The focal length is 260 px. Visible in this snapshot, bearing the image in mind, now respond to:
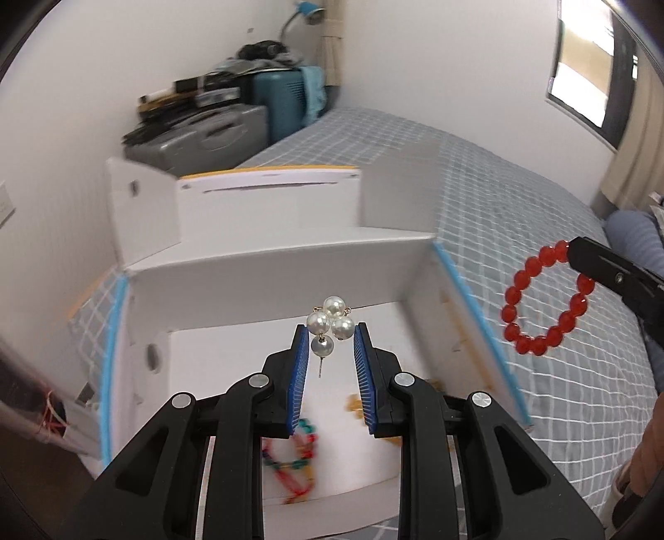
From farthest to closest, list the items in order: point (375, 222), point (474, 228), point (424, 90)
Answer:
point (424, 90) → point (474, 228) → point (375, 222)

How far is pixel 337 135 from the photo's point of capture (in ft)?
2.838

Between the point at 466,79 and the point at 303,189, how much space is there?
999 mm

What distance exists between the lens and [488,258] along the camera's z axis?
47.4 cm

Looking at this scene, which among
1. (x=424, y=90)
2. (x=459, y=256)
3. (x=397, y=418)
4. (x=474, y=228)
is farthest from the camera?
(x=424, y=90)

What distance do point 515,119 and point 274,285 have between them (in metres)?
1.242

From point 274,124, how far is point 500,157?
994mm

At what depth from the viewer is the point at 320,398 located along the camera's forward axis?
0.258 meters

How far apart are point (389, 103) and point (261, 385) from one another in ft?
4.185

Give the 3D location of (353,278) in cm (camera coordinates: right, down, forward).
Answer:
(2.6, 0.7, 29.1)

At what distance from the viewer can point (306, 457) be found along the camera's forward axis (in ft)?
0.689

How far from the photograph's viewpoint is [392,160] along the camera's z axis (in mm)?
353

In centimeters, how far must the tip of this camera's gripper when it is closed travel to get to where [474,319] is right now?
16.3

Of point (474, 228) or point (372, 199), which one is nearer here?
point (372, 199)

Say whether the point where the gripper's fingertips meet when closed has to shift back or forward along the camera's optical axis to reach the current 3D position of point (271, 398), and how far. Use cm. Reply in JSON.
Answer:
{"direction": "back", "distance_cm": 5.6}

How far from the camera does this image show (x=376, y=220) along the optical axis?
42.5 centimetres

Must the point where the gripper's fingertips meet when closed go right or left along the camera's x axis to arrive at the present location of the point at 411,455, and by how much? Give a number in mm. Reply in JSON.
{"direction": "right", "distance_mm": 21}

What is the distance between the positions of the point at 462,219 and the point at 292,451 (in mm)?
608

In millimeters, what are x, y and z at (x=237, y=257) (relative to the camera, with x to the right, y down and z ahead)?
(-86, -14, 224)

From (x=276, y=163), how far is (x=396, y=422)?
28.80 inches

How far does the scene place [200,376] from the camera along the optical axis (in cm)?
25.3

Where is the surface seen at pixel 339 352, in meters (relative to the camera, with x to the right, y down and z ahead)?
(0.011, 0.095, 0.298)

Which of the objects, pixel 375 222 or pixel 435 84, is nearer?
pixel 375 222

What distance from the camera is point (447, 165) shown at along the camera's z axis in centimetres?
80.3

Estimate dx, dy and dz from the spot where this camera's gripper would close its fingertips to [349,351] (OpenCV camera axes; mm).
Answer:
(23, 60, 170)

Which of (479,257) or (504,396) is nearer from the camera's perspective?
(504,396)

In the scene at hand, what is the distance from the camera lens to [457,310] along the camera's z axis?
0.240 m
